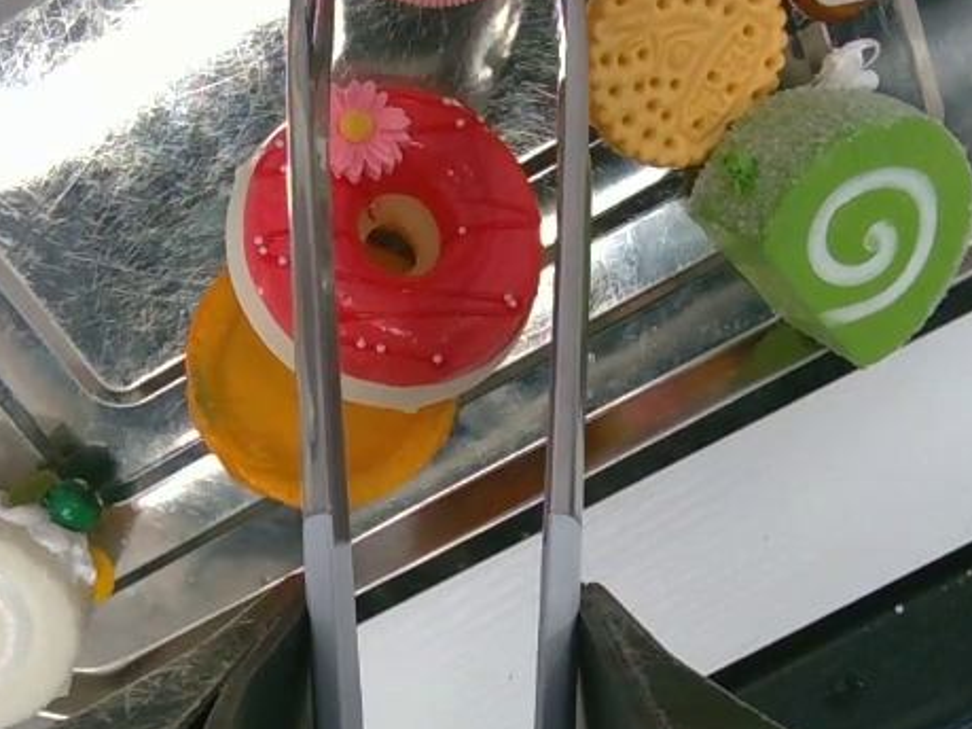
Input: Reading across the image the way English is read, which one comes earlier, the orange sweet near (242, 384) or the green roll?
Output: The orange sweet.
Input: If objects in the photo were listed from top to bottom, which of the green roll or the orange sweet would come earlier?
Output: The green roll.
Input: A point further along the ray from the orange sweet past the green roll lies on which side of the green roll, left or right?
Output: Right.
